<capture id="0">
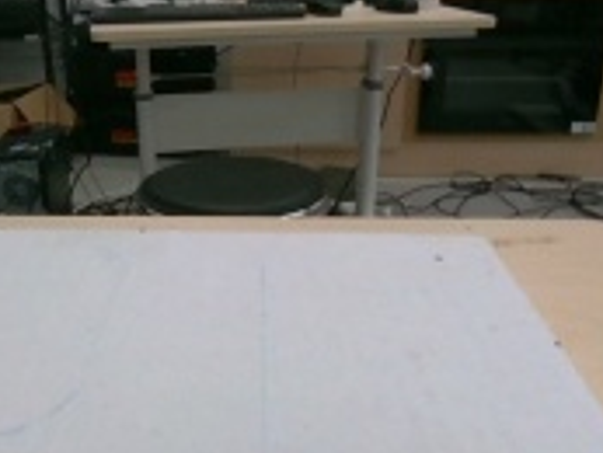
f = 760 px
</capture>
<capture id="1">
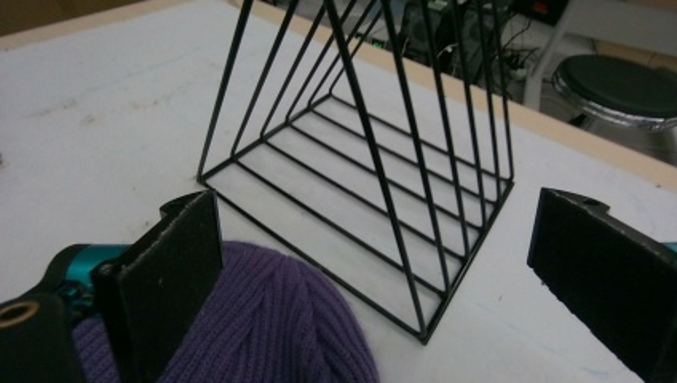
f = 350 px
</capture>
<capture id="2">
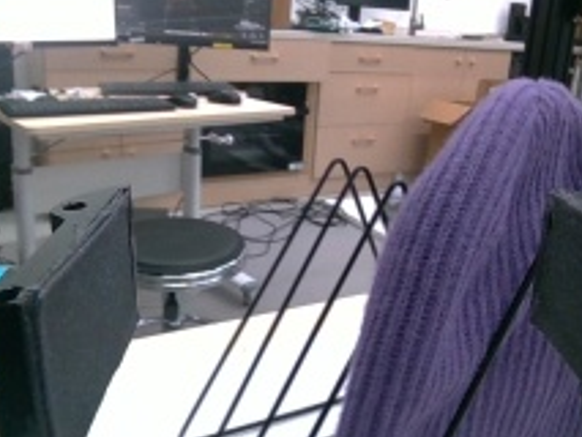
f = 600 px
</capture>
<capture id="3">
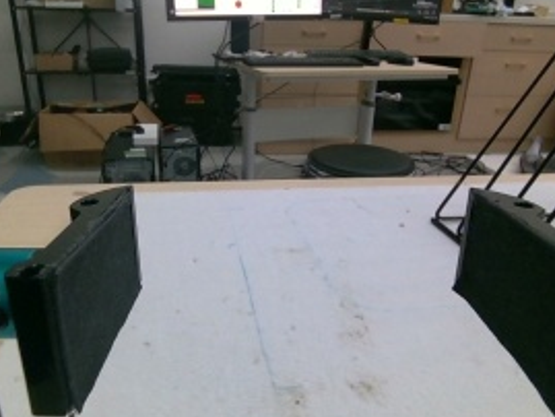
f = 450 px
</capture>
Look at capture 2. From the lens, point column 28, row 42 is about 1.59 m away.
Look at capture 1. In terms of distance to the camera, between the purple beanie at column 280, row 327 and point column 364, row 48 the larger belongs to point column 364, row 48.
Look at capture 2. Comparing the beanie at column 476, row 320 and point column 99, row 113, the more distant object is point column 99, row 113.
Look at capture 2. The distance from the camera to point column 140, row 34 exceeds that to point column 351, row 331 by 1.34 m.
